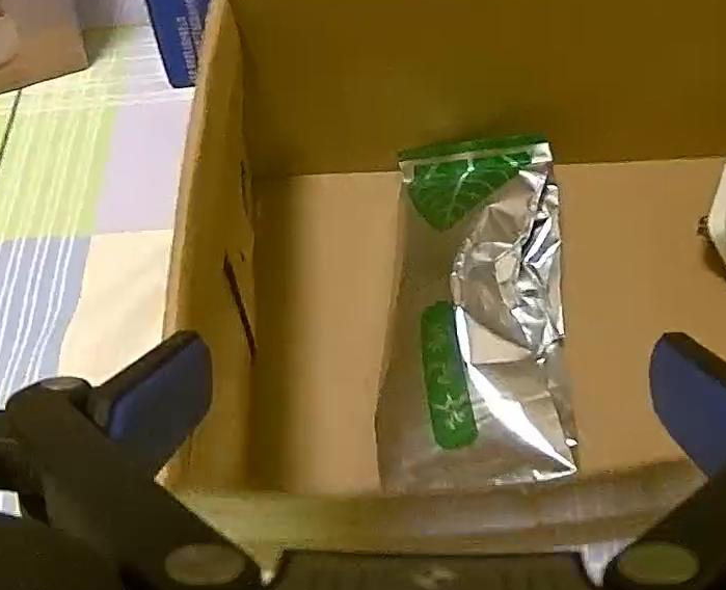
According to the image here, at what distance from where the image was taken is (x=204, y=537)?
71 mm

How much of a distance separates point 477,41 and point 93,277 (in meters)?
0.226

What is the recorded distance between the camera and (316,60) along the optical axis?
341mm

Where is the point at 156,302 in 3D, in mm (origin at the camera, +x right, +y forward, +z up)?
(-103, 380, -6)

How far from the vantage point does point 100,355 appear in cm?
36.4

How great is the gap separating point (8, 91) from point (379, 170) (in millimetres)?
250

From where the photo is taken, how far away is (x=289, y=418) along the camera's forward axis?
34.9 centimetres

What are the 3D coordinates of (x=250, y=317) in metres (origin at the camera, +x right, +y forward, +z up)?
(-0.051, 0.348, -0.011)

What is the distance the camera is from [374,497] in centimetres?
20.2

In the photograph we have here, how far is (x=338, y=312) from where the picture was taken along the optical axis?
377mm

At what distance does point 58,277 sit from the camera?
0.387m

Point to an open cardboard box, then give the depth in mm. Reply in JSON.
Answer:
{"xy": [528, 59], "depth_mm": 346}

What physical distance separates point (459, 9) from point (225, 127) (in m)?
0.114

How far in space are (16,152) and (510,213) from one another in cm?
29.2

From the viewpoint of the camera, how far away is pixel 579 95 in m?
0.368

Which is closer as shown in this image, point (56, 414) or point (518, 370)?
point (56, 414)

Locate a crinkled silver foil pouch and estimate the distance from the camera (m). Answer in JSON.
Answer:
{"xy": [481, 319], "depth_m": 0.325}

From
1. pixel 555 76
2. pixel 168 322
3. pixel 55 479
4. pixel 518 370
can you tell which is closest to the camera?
pixel 55 479

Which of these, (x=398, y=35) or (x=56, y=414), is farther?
(x=398, y=35)
